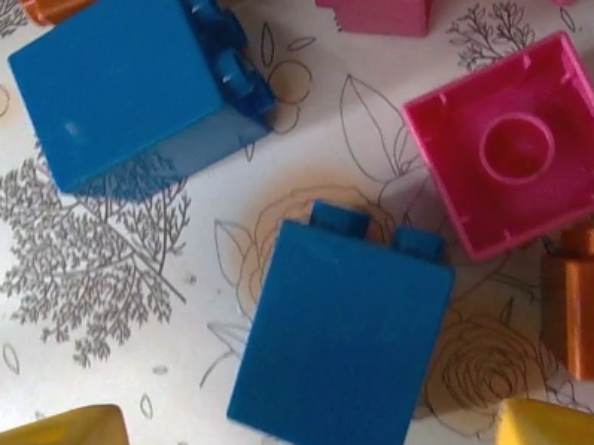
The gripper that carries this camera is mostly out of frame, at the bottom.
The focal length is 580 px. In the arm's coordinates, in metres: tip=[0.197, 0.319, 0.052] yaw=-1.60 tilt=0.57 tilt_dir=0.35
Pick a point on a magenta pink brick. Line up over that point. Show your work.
Magenta pink brick: at (524, 155)
Going straight down, the gripper lands at: (321, 420)
Error right in the picture ≈ 0.037 m
Error up in the picture ≈ 0.046 m
Picture right, in the arm's axes = (cos(yaw), sin(yaw)) = (cos(-1.60), sin(-1.60)) = (-0.029, -1.000)
Picture up, in the arm's axes = (-sin(yaw), cos(yaw)) = (1.000, -0.029)
Move = error right * picture right + error up * picture up = 0.037 * (-0.029, -1.000) + 0.046 * (1.000, -0.029) = (0.045, -0.038) m
New position = tip + move = (0.197, 0.319) + (0.045, -0.038) = (0.242, 0.281) m
Length of the move = sqrt(0.045^2 + (-0.038)^2) = 0.059 m
Lined up already (within 0.02 m)? 0.059 >= 0.02, so no
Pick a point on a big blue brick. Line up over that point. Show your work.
Big blue brick: at (352, 308)
Going straight down, the gripper lands at: (321, 420)
Error right in the picture ≈ 0.005 m
Error up in the picture ≈ 0.019 m
Picture right, in the arm's axes = (cos(yaw), sin(yaw)) = (cos(-1.60), sin(-1.60)) = (-0.029, -1.000)
Picture up, in the arm's axes = (-sin(yaw), cos(yaw)) = (1.000, -0.029)
Move = error right * picture right + error up * picture up = 0.005 * (-0.029, -1.000) + 0.019 * (1.000, -0.029) = (0.019, -0.006) m
New position = tip + move = (0.197, 0.319) + (0.019, -0.006) = (0.216, 0.313) m
Length of the move = sqrt(0.019^2 + (-0.006)^2) = 0.01992 m
Lined up already (within 0.02 m)? 0.01992 < 0.02, so yes
